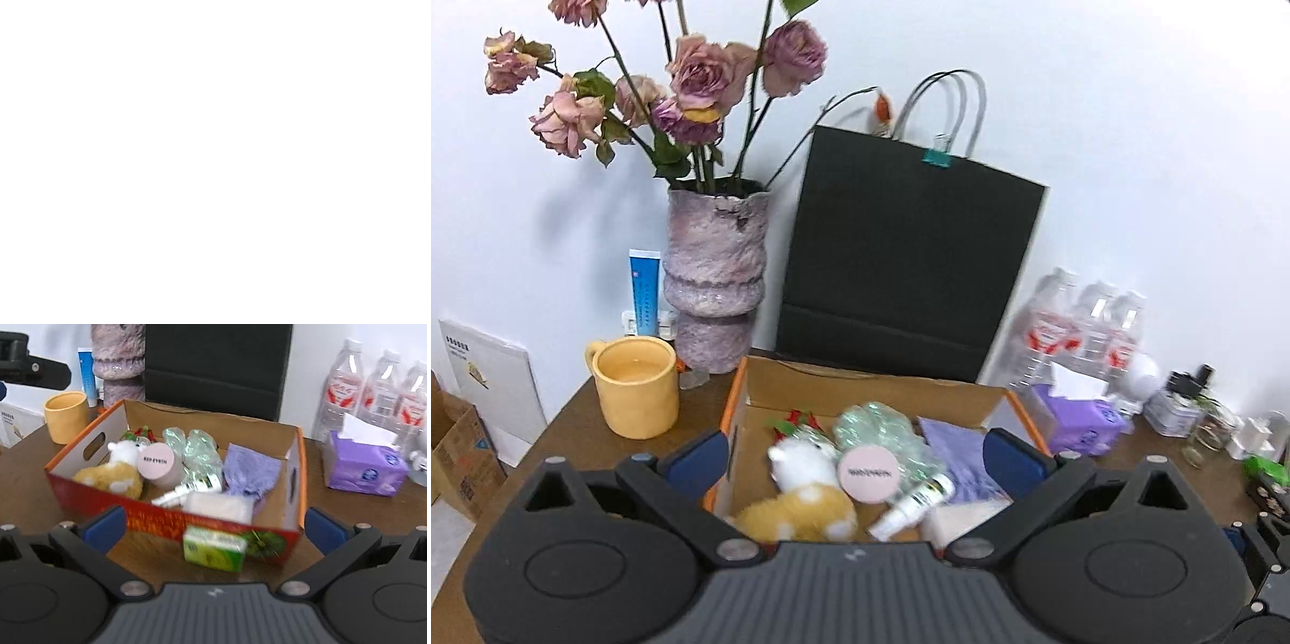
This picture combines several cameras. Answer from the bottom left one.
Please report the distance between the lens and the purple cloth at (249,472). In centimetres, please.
42.0 cm

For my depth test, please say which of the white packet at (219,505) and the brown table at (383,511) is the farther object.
The brown table

